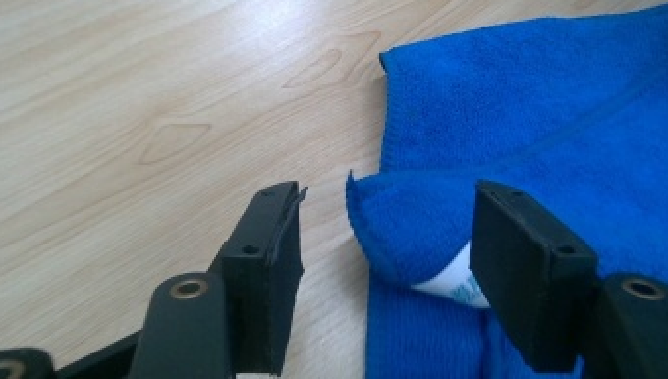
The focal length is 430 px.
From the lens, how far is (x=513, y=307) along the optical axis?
3.05 inches

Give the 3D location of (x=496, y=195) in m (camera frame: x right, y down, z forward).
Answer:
(0.035, 0.001, 0.092)

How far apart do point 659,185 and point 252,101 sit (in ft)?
0.570

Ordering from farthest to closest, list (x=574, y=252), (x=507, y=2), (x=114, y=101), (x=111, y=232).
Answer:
(x=507, y=2) → (x=114, y=101) → (x=111, y=232) → (x=574, y=252)

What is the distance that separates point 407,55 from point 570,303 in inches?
5.55

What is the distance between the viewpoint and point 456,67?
18.8cm

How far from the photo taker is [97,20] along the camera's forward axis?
209mm

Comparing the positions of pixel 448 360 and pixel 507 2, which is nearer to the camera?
pixel 448 360

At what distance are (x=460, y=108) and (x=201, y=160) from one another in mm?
110

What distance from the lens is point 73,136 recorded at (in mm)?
172

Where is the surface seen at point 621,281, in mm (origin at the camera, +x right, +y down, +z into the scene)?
(46, 15, 66)

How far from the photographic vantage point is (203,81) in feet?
0.628

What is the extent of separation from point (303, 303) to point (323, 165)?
56 millimetres

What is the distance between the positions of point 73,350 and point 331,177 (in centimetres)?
10.2

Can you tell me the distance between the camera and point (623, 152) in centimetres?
17.9

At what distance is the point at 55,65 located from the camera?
191 millimetres

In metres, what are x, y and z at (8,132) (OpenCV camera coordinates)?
(-0.130, -0.023, 0.171)

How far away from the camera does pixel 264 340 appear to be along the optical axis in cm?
7.1

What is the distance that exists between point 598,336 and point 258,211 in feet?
0.206

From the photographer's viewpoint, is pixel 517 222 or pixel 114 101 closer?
pixel 517 222

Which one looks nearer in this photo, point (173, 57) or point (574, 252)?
point (574, 252)

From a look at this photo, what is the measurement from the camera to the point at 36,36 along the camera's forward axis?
20.1 centimetres

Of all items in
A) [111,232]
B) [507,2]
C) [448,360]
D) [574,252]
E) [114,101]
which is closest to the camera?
[574,252]
